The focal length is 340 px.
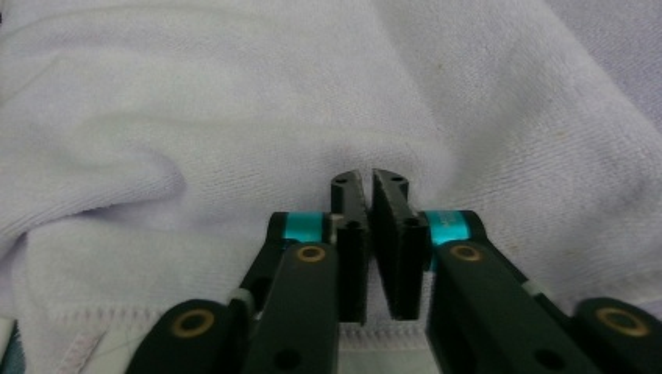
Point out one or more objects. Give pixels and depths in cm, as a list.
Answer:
- towel (234, 100): 17.2 cm

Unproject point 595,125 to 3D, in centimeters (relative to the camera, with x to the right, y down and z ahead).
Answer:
(9.4, -2.2, 11.9)

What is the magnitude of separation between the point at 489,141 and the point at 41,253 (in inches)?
7.28

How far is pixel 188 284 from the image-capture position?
0.436 ft

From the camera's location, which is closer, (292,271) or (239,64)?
(292,271)

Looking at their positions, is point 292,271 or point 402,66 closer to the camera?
point 292,271

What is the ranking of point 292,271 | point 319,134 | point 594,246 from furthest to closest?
point 319,134, point 594,246, point 292,271

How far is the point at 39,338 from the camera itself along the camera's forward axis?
0.398 feet

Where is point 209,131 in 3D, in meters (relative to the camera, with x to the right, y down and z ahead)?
(-0.058, -0.026, 0.162)

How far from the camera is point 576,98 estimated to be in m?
0.124

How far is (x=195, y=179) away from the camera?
150 mm

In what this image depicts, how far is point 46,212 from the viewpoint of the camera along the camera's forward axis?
0.135m

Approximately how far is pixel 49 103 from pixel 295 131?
12.4 cm

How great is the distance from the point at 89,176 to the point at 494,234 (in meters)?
0.167

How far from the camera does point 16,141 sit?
15.8 cm

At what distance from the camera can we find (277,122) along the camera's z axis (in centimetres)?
16.6

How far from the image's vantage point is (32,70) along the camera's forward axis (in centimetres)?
17.2

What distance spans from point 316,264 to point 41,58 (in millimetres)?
197
